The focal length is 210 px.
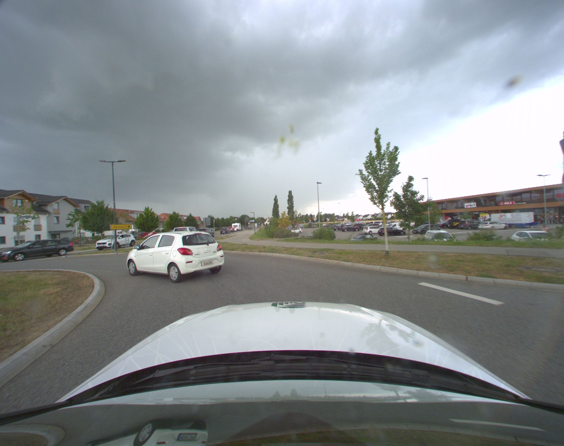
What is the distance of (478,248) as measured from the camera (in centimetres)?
1005

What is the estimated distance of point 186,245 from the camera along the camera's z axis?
19.9ft

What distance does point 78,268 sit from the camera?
33.1 feet

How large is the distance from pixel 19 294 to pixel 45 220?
4782 cm

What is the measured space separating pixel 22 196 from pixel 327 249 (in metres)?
49.8

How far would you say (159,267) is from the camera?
643 centimetres

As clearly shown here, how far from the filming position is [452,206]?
72590 millimetres

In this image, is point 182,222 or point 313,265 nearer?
point 313,265

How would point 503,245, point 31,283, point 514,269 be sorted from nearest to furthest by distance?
point 514,269 → point 31,283 → point 503,245

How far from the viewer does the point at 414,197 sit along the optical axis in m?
17.5

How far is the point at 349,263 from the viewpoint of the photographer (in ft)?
25.9

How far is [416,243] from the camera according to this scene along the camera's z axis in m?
13.2

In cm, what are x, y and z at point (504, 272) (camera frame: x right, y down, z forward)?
(590, 136, 570)

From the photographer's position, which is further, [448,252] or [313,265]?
[448,252]

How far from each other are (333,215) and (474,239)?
5974 cm

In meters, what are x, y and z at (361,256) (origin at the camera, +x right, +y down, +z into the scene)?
(3.28, 1.49, 9.23)

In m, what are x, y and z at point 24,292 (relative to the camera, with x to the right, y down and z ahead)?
(-6.65, 1.78, 5.36)

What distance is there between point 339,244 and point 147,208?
42751 mm

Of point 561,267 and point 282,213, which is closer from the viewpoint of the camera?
point 561,267

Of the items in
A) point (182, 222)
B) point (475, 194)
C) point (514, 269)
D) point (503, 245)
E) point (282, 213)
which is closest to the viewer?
point (514, 269)

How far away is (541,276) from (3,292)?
13.1 meters

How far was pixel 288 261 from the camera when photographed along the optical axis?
918 cm

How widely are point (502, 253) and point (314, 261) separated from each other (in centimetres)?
757
